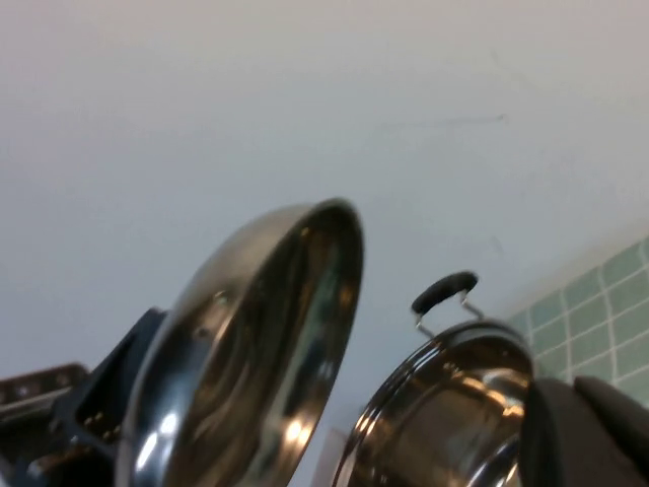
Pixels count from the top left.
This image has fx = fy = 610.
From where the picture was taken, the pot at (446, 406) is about 57.6cm away.
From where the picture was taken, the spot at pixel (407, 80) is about 60.8cm away.
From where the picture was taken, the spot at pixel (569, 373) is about 59.4cm away.
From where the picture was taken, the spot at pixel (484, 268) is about 72.7cm away.
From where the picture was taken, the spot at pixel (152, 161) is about 71.4cm away.
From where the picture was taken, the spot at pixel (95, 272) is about 84.5cm away.
